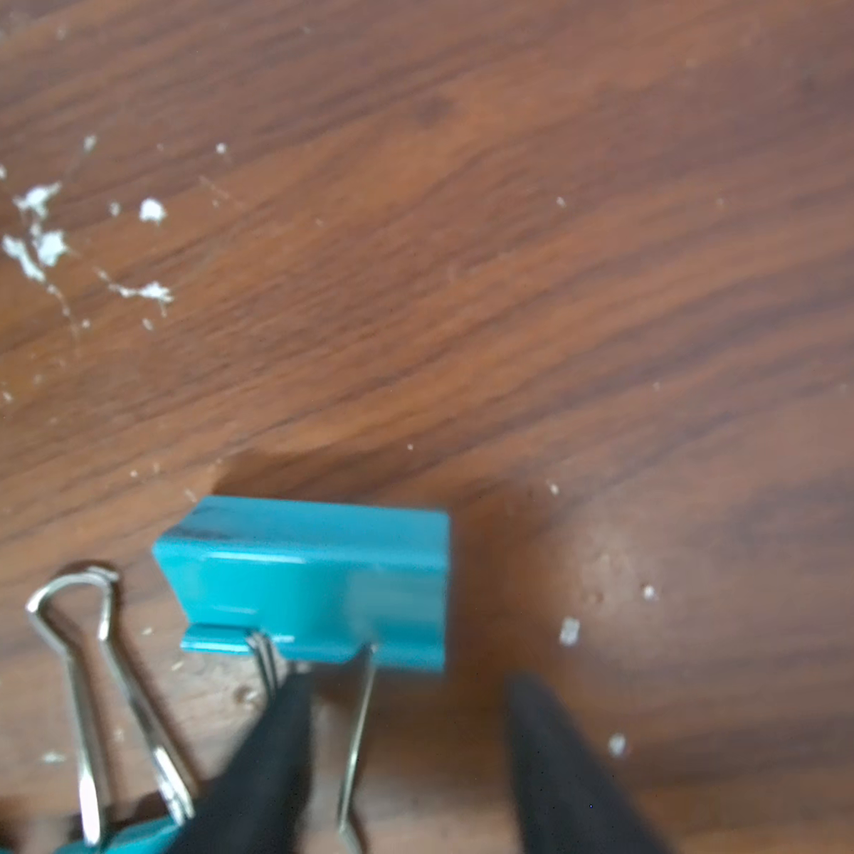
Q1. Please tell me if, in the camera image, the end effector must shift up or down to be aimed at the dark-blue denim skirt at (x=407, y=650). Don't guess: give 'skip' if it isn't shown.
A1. skip

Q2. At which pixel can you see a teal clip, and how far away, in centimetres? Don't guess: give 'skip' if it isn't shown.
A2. (x=313, y=585), 9 centimeters

